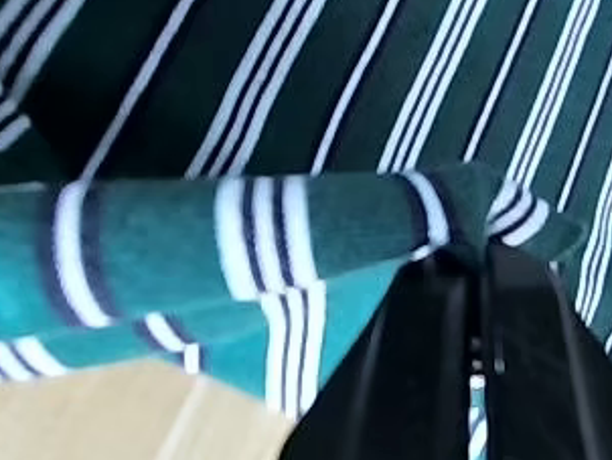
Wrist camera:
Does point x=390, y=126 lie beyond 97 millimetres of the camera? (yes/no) Yes.
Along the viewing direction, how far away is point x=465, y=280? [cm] 7.7 centimetres.
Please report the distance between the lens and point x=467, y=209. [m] 0.086 metres.
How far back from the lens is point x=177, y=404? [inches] 6.0 inches.
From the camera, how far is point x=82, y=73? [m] 0.139 metres.
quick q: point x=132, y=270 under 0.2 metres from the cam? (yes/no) Yes.
